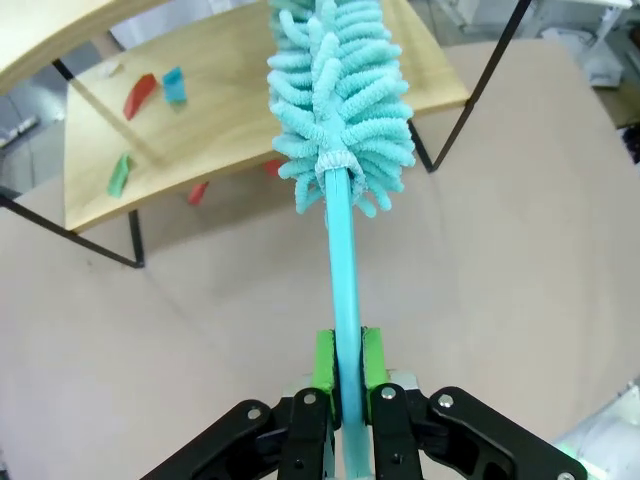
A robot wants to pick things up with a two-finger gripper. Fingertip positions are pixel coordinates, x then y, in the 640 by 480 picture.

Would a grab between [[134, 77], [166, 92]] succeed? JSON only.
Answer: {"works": true}

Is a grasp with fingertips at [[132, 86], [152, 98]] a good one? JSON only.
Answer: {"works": true}

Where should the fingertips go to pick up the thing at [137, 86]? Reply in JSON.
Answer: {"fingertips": [[127, 90], [151, 99]]}

